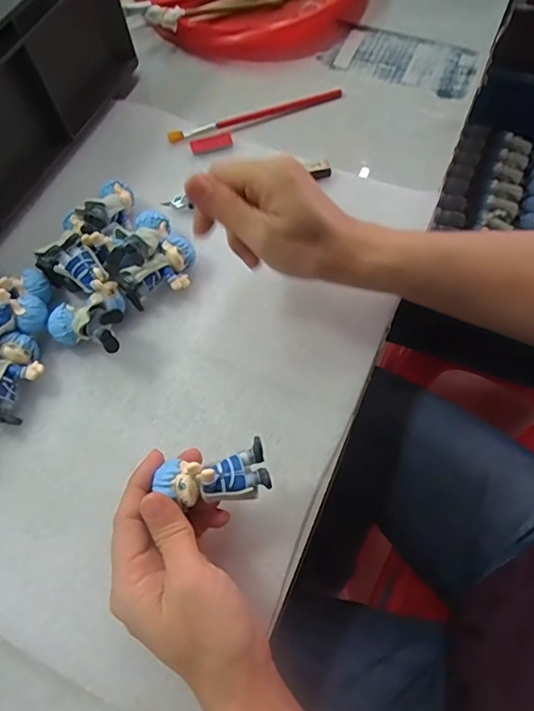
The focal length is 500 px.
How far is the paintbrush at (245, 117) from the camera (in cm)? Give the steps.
Edges: (168, 139), (342, 94)
True span across the line of sight ≈ 16.5 cm
Apparent span = sqrt((342 - 168)^2 + (139 - 94)^2) = 180 px
Distance from the camera = focal length * true span / apparent span = 500 * 16.5 / 180 = 45.8 cm
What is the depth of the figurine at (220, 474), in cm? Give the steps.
Edges: (151, 490), (264, 460)
True span across the line of sight ≈ 6.3 cm
Apparent span = sqrt((264 - 151)^2 + (490 - 460)^2) = 117 px
Distance from the camera = focal length * true span / apparent span = 500 * 6.3 / 117 = 26.9 cm
